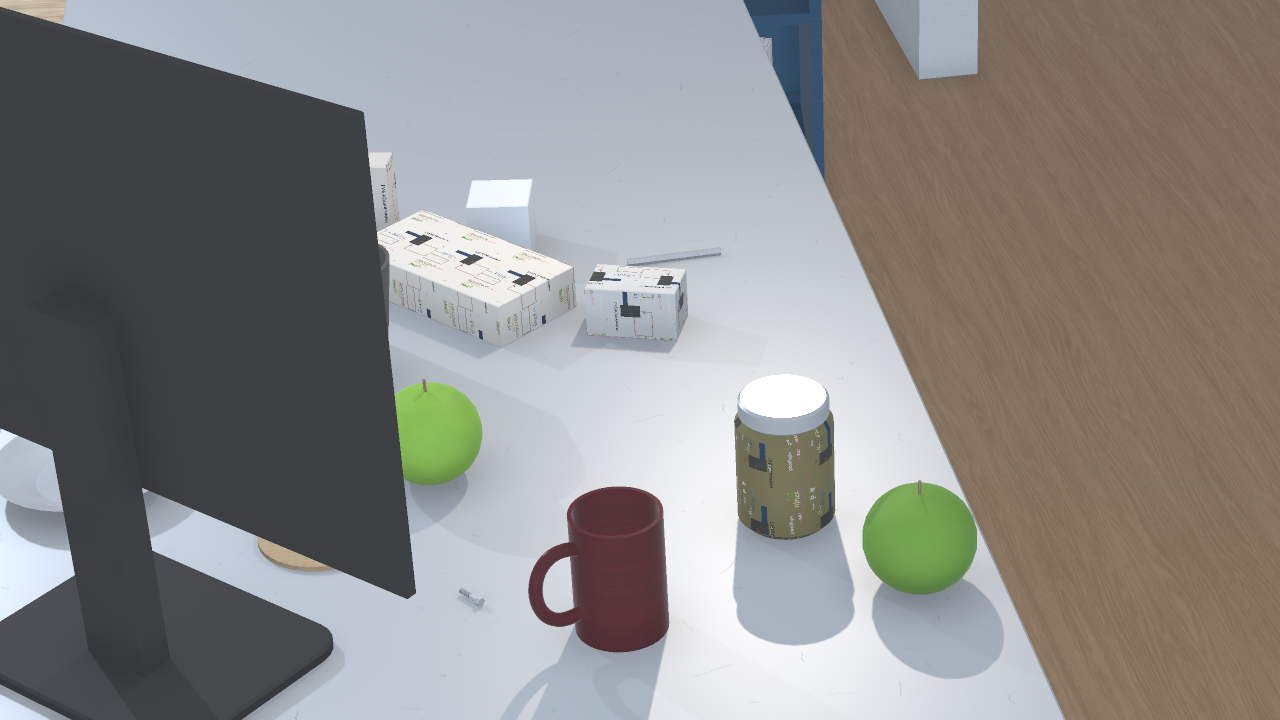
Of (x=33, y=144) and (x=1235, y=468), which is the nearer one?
(x=33, y=144)

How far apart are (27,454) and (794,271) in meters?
0.67

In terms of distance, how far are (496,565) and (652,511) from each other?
15.7 centimetres

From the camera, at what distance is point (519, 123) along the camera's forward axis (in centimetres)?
262.9

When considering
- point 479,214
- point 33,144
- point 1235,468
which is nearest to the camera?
point 33,144

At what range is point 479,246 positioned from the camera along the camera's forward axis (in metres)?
2.31

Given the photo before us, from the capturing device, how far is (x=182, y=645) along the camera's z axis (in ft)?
6.11

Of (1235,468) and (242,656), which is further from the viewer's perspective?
(1235,468)

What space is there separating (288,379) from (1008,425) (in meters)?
1.91

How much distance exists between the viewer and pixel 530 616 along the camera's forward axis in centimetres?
188.8

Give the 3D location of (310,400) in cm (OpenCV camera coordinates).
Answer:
(-20.0, 2.5, 162.9)

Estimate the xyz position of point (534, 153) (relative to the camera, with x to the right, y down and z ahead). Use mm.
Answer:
(-101, -197, 2566)

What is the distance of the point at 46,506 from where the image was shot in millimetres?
2021

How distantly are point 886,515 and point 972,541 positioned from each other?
0.206ft

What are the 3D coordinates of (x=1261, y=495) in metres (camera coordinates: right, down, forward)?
(0.750, 0.164, 3.243)

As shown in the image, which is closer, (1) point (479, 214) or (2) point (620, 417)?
(2) point (620, 417)

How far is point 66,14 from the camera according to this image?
2.94m

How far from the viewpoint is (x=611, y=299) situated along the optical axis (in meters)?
2.22

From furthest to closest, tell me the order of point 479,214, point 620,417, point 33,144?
point 479,214 → point 620,417 → point 33,144

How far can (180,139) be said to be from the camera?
62.99 inches

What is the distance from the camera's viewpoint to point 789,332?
7.321ft

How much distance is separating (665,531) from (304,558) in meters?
0.27

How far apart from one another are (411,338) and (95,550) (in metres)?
0.51
